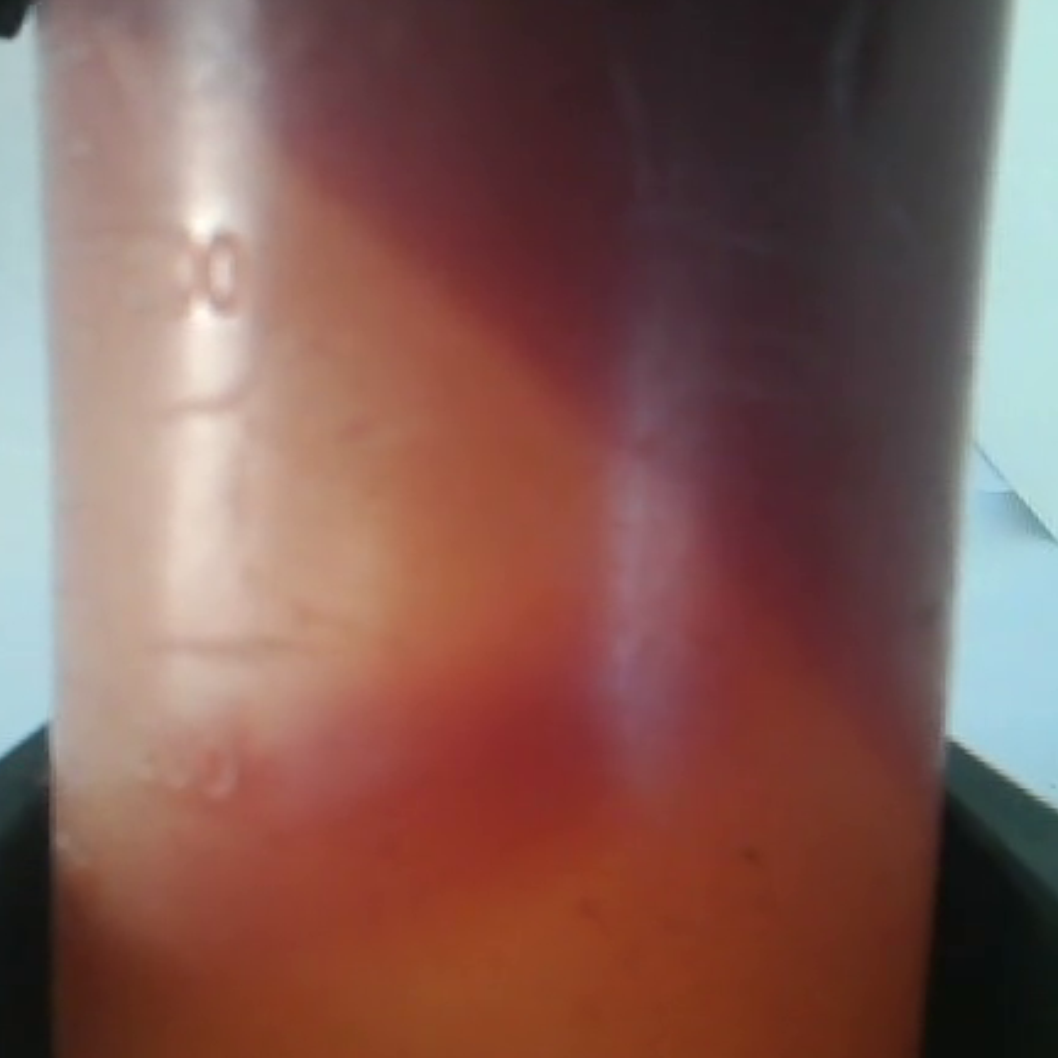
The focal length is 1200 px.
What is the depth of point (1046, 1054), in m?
0.08
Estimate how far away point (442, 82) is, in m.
0.07
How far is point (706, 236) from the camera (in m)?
0.07
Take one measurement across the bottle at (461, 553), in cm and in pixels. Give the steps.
True size: about 6.5 cm
Edges: (57, 553), (953, 553)
Size in the image = 953 - 57 = 896 px
